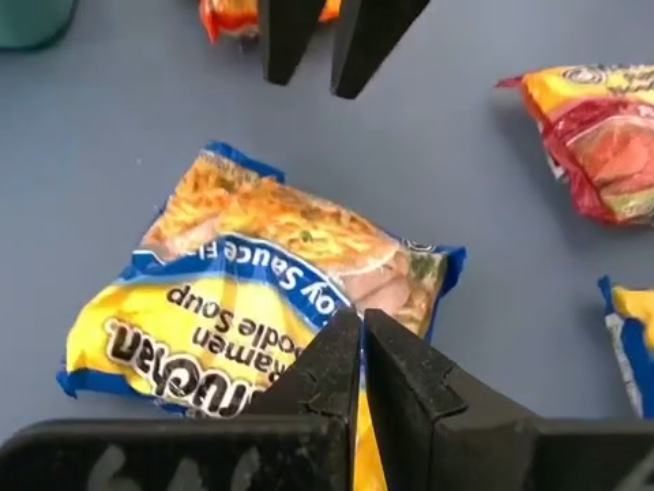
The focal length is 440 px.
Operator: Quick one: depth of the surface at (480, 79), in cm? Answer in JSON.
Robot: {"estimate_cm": 28}
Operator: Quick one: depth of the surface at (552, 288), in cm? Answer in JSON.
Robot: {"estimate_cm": 21}
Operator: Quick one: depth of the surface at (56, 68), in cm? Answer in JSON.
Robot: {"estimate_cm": 25}
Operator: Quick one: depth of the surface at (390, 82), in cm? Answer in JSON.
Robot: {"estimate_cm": 27}
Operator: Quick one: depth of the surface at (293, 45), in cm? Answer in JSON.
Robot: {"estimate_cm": 19}
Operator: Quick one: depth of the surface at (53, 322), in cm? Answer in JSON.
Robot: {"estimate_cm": 17}
